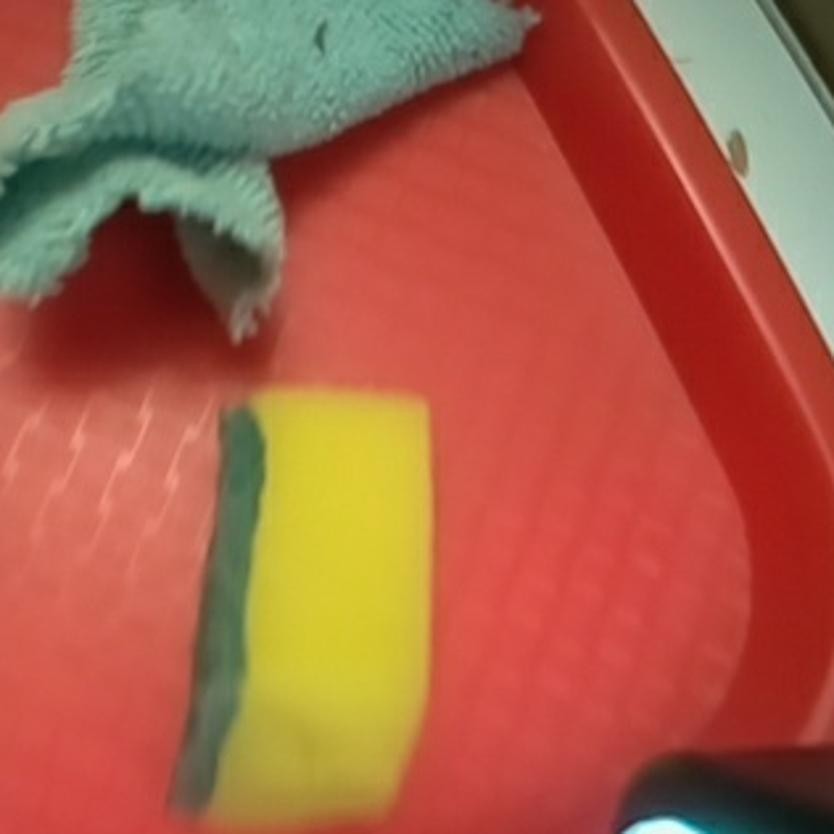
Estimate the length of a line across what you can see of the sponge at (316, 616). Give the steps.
True size ~ 6.0 cm
Endpoints: (289, 828), (345, 394)
Size in the image = sqrt((345 - 289)**2 + (828 - 394)**2) = 438 px
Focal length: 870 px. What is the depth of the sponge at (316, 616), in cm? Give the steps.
Depth = focal length * true size / size in the image = 870 * 6.0 / 438 = 11.9 cm
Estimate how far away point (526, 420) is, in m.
0.147
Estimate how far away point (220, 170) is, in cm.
12.4
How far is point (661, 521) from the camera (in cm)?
14.7
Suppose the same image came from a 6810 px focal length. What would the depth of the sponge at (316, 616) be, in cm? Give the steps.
Depth = focal length * true size / size in the image = 6810 * 6.0 / 438 = 93.3 cm
